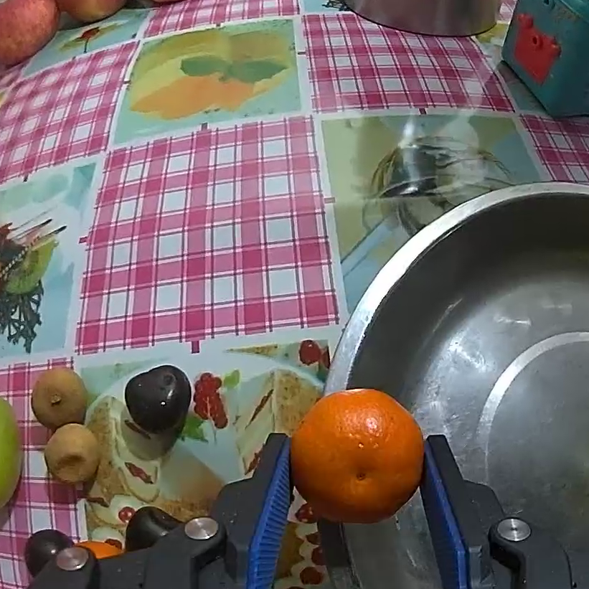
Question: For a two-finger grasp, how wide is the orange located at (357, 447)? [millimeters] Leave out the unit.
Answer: 34

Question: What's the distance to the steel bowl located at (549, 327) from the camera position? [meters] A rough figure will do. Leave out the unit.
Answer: 0.19

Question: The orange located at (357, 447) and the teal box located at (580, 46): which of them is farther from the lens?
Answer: teal box

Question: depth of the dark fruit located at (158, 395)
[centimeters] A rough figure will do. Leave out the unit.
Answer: 15

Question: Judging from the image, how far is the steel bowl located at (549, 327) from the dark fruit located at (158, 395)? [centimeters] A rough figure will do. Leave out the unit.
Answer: 17

